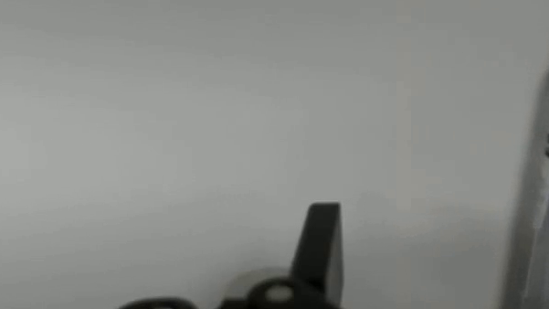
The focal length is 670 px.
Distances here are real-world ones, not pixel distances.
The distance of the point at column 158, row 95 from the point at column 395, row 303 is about 9.0 cm.
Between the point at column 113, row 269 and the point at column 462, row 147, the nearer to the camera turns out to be the point at column 462, row 147.
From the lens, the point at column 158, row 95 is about 19.6 cm away.
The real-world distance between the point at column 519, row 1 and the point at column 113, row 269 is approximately 14.2 cm.
